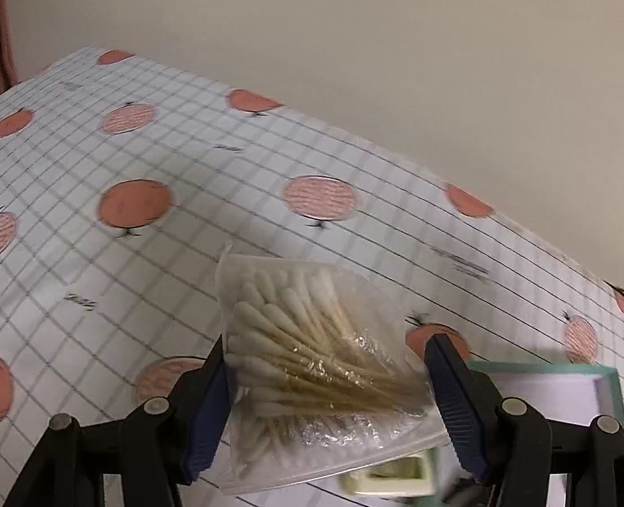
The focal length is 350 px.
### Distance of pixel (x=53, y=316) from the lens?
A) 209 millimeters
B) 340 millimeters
A

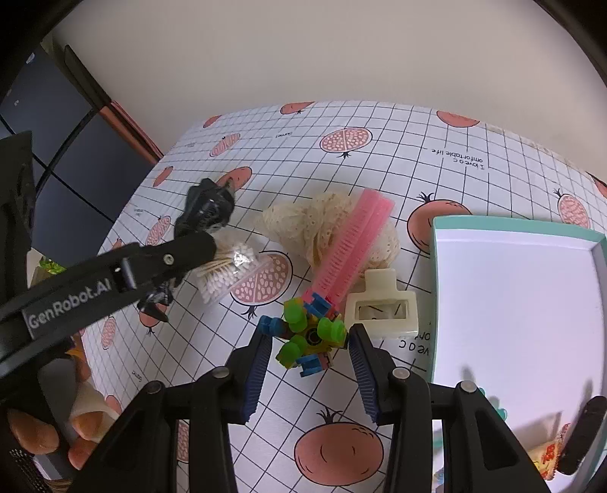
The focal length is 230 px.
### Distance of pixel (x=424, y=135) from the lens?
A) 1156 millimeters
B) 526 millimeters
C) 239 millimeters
C

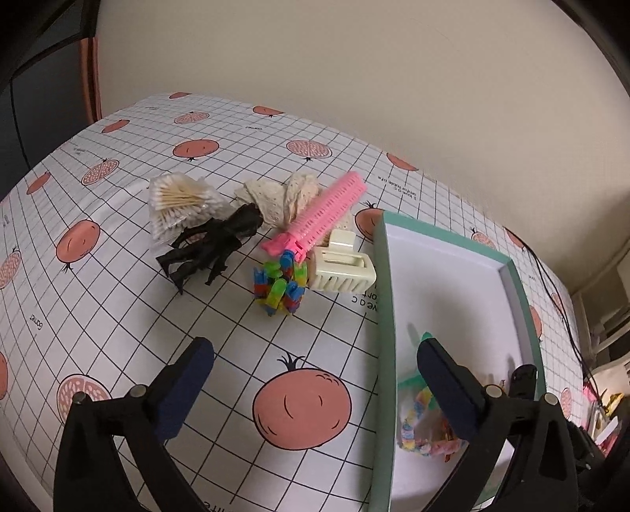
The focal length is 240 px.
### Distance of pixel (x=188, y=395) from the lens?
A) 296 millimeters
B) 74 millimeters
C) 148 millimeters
B

